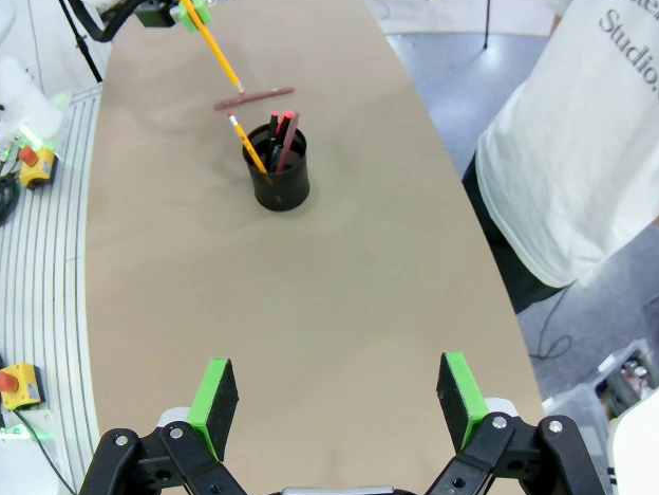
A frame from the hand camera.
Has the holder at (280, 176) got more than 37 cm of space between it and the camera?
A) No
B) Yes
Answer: B
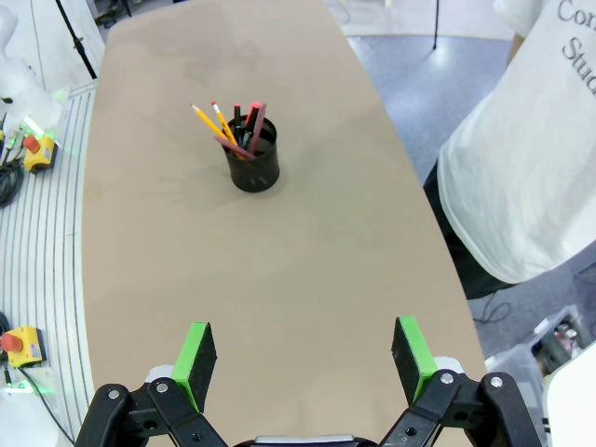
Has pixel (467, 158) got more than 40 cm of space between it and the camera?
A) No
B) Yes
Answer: B
